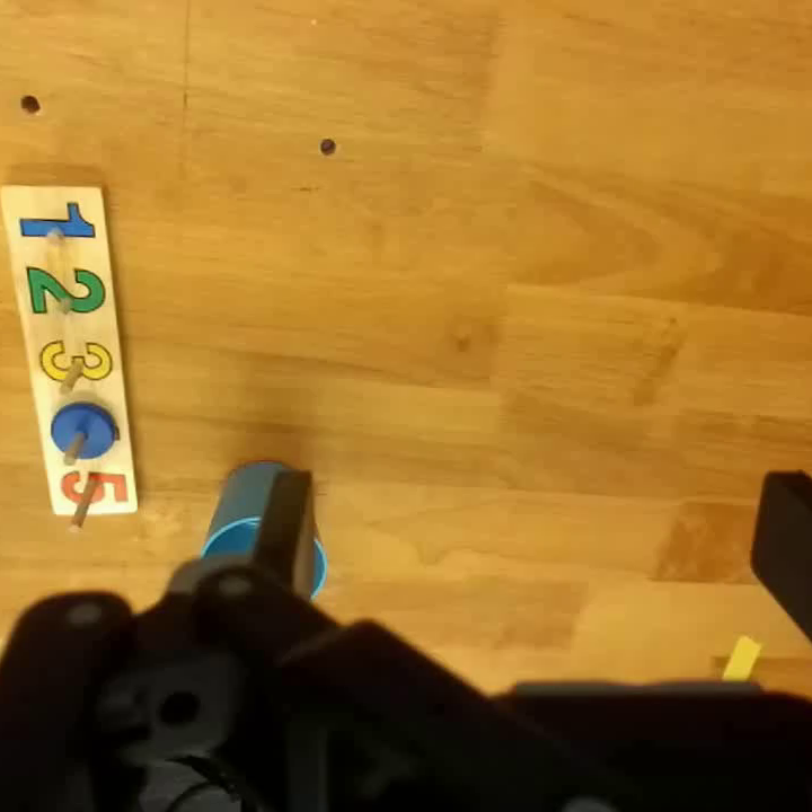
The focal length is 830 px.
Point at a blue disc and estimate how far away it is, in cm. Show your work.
Location: (81, 418)
Edge pixels: (51, 430), (116, 430)
Size in pixels = 116 − 51 = 65 px
Real size ≈ 4.0 cm
Distance from the camera = focal length × real size ÷ size in pixels = 830 × 4.0 ÷ 65 = 51.1 cm
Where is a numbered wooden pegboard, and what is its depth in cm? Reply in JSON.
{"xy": [56, 229], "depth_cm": 46.9}
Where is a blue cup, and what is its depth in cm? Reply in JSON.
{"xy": [247, 483], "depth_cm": 53.8}
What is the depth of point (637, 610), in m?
0.661
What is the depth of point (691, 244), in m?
0.521
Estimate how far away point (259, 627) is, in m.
0.104
